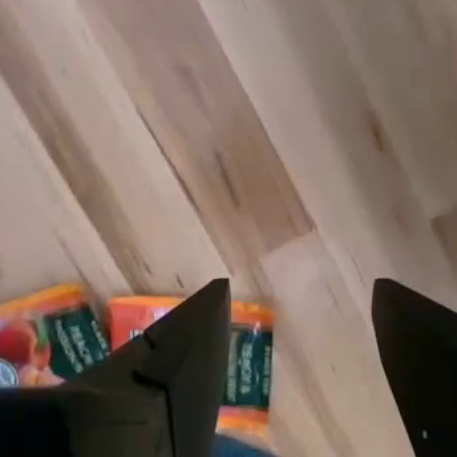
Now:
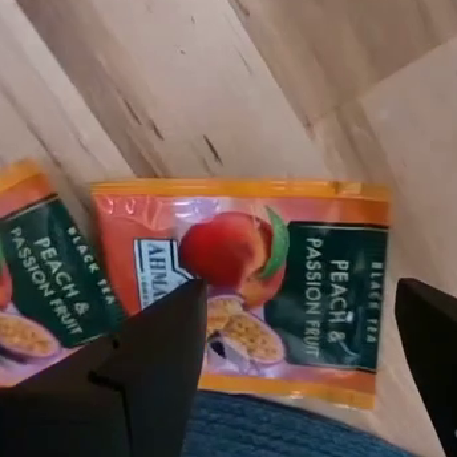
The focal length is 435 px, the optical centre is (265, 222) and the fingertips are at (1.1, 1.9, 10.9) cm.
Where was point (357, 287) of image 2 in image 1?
[257, 361]
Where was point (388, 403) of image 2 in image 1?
[276, 431]
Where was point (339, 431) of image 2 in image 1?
[249, 449]
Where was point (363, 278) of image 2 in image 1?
[260, 356]
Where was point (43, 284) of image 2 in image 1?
[71, 355]
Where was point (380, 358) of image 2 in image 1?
[270, 402]
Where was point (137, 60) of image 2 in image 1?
[141, 233]
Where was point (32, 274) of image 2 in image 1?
[65, 348]
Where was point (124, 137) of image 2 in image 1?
[129, 272]
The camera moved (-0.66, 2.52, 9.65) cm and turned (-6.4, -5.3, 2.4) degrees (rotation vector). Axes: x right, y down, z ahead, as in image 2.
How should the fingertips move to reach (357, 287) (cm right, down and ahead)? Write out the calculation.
In image 1: (257, 361)
Lens distortion: small
Corrected for the turn = (257, 361) rotated by (6.4, 5.3, -2.4) degrees = (302, 309)
Disparity in x = 302 − 357 = -55 px
Pixels from centre = 302 − 265 = 37 px
Depth = (focal length × move right − pixels from centre × move ahead) / disparity = (435 × (-0.66) − 37 × 9.65) / (-55) = (-287.1 − 357.05) / (-55) = -644.15 / (-55) = 11.7 cm
Right of the camera = (x − centre x) × depth / focal length = (357 − 265) × 11.7 / 435 = 2.5 cm
Down from the camera = (y − centre y) × depth / focal length = (287 − 222) × 11.7 / 435 = 1.7 cm
Offset = (right, down, depth) − fingertips = (2.5, 1.7, 11.7) − (1.1, 1.9, 10.9) = (1.4, -0.2, 0.8) cm
Between the fingers? maybe
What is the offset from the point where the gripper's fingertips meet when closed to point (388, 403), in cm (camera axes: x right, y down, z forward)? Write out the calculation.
In image 1: (276, 431)
Lens distortion: small
Corrected for the turn = (276, 431) rotated by (6.4, 5.3, -2.4) degrees = (323, 374)
Disparity in x = 323 − 388 = -65 px
Pixels from centre = 323 − 265 = 58 px
Depth = (focal length × move right − pixels from centre × move ahead) / disparity = (435 × (-0.66) − 58 × 9.65) / (-65) = (-287.1 − 559.7) / (-65) = -846.8 / (-65) = 13.0 cm
Right of the camera = (x − centre x) × depth / focal length = (388 − 265) × 13.0 / 435 = 3.7 cm
Down from the camera = (y − centre y) × depth / focal length = (403 − 222) × 13.0 / 435 = 5.4 cm
Offset = (right, down, depth) − fingertips = (3.7, 5.4, 13.0) − (1.1, 1.9, 10.9) = (2.6, 3.5, 2.1) cm
Between the fingers? no
